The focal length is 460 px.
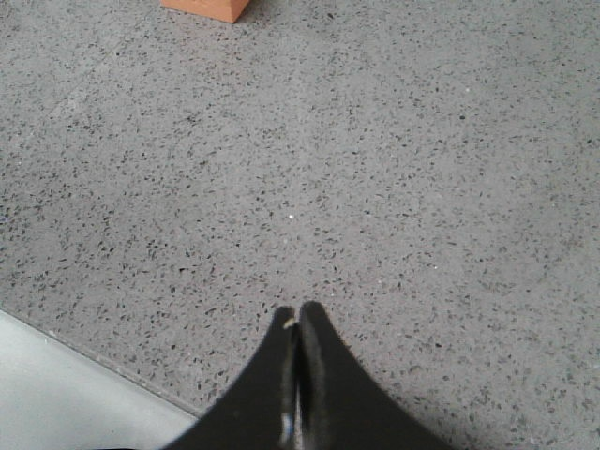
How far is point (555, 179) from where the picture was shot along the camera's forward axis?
0.265 meters

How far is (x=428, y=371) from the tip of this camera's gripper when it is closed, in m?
0.118

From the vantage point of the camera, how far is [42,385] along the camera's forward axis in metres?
0.215

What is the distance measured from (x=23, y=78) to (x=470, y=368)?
0.324m

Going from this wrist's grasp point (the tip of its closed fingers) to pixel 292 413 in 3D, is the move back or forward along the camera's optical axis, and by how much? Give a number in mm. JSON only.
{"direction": "back", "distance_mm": 46}

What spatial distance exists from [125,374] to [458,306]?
16.2 cm

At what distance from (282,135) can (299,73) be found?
0.054 m

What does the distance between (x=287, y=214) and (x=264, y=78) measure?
107 mm

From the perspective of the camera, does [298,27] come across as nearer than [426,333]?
No

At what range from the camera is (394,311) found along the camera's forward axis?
226 mm

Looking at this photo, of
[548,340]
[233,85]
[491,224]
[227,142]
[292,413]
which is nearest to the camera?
[292,413]

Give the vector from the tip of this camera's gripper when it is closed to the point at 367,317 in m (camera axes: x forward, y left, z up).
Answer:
(0.109, -0.032, -0.018)

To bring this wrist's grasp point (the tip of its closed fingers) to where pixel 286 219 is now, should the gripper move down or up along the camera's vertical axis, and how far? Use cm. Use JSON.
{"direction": "up", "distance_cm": 2.9}

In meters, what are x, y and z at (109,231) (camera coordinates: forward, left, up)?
(0.252, 0.102, -0.009)

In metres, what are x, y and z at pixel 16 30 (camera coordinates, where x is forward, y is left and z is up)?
(0.338, 0.204, 0.133)

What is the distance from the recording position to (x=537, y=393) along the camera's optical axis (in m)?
0.206

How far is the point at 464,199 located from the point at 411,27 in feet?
0.479

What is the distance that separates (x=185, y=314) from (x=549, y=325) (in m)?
0.175

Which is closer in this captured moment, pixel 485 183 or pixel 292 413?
pixel 292 413

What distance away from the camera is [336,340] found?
9.3 centimetres

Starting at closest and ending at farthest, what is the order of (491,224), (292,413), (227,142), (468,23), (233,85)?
(292,413) → (491,224) → (227,142) → (233,85) → (468,23)

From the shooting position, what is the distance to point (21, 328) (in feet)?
0.747

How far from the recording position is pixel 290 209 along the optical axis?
257 mm

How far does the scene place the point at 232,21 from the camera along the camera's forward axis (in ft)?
1.103

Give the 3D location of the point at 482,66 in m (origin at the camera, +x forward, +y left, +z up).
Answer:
(0.312, -0.124, 0.099)

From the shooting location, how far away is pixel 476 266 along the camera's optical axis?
0.238 meters

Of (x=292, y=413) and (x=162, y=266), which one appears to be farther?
(x=162, y=266)
